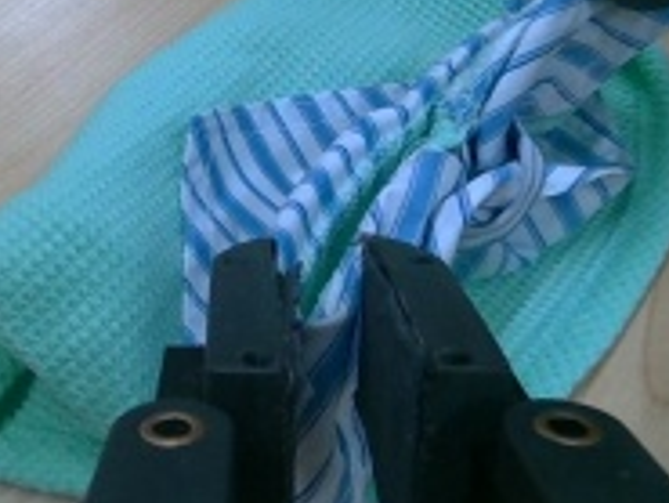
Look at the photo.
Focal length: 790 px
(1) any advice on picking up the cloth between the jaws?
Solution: Pinch it firmly and lift slowly so it doesn't drag the cloth underneath along with it.
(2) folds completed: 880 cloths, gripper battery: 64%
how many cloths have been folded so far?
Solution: 880 cloths have been folded so far.
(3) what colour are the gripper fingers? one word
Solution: Black
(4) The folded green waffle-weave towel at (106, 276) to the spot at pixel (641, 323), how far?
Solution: approximately 0.112 m
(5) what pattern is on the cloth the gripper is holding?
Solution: blue and white stripes
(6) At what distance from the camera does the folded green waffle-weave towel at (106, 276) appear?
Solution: approximately 0.137 m
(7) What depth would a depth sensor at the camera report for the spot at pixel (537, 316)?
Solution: approximately 0.170 m
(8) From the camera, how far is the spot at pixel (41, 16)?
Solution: approximately 0.219 m
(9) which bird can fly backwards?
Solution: the hummingbird
